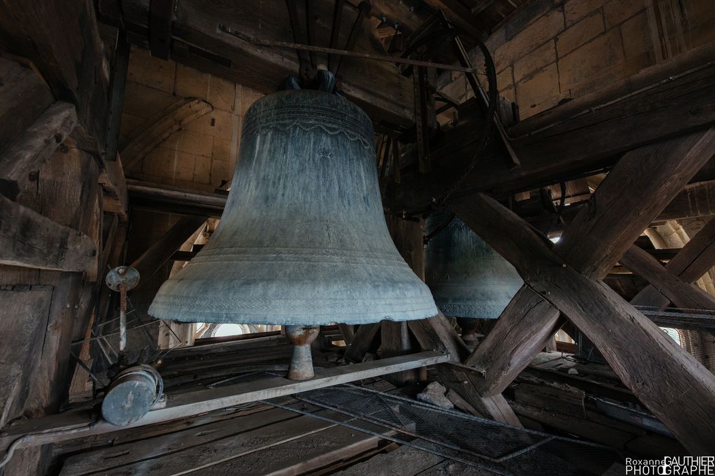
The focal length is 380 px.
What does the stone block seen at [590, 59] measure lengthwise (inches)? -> Looks like 29.3in.
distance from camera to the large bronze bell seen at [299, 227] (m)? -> 2.319m or so.
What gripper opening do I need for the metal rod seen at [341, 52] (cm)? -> Something like 4.4cm.
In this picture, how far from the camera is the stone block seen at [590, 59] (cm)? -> About 397.5cm from the camera.
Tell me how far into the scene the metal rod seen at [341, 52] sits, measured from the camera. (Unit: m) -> Close to 2.624m.
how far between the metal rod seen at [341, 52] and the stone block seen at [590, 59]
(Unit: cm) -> About 291.7cm, straight-line.
